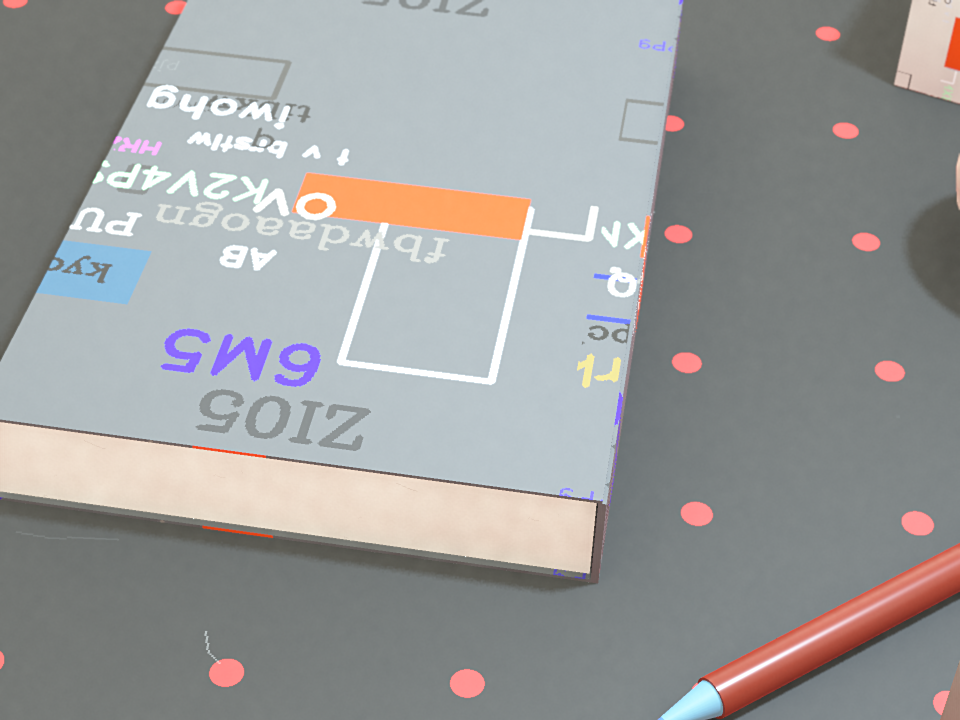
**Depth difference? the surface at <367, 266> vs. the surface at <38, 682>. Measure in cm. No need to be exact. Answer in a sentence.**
The offset in depth of the surface at <367, 266> relative to the surface at <38, 682> is 7 cm.

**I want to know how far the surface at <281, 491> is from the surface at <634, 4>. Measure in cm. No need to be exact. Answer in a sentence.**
Going straight from the surface at <281, 491> to the surface at <634, 4> covers 23 cm.

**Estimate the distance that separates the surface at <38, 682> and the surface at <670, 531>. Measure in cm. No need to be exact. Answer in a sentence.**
The distance of the surface at <38, 682> from the surface at <670, 531> is about 16 cm.

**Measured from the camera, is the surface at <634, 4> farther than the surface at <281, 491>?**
yep

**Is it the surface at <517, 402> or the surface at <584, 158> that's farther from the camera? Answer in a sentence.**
Between the surface at <517, 402> and the surface at <584, 158>, the more distant from the lens is the surface at <584, 158>.

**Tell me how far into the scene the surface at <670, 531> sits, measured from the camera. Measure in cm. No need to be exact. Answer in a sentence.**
From the viewpoint of this photo, the surface at <670, 531> is 47 cm away.

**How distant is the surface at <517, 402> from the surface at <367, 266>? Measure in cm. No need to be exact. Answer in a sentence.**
distance from the surface at <367, 266> to the surface at <517, 402> is roughly 7 cm

